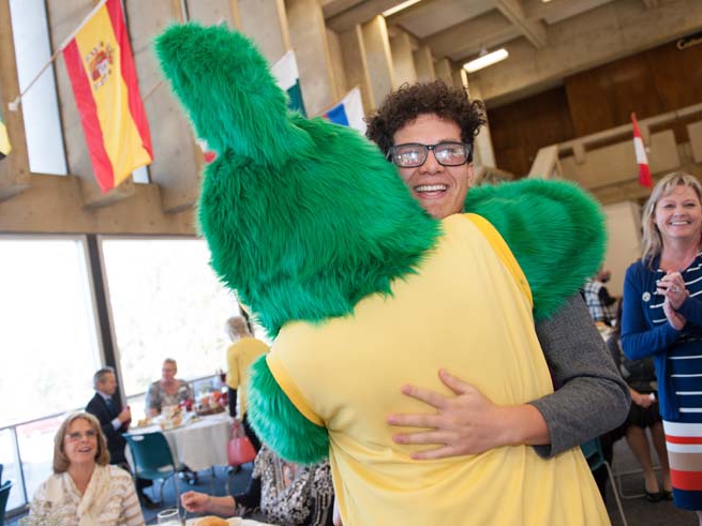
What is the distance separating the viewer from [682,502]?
2077 millimetres

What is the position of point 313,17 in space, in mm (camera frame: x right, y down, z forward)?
(-534, -3509, 8230)

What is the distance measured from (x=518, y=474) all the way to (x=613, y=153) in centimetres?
1192

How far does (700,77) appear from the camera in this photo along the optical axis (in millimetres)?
11716

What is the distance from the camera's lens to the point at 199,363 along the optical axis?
8647 mm

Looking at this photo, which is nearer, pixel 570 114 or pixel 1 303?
pixel 1 303

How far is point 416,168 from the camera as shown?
1.05 m

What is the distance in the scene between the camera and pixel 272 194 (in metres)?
0.79

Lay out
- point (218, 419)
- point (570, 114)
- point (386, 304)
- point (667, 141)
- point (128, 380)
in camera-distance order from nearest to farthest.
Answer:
point (386, 304)
point (218, 419)
point (128, 380)
point (667, 141)
point (570, 114)

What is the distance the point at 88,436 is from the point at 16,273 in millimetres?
4158

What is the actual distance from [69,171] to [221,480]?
13.8 feet

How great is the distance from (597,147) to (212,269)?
12.7 meters

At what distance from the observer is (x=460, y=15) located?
10.6 m

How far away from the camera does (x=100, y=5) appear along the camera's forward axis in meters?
4.79

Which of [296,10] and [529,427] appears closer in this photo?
[529,427]

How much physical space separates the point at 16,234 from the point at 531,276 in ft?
22.7

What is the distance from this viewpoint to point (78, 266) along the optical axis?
23.6ft

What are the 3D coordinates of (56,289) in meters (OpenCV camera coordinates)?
(-3.53, 0.32, 7.00)

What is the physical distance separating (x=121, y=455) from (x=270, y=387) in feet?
17.2

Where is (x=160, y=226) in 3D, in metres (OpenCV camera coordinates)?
(-2.65, -0.51, 8.06)

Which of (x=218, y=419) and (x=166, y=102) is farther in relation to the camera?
(x=166, y=102)

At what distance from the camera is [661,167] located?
11.0 m

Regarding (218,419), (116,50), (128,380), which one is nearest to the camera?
(116,50)
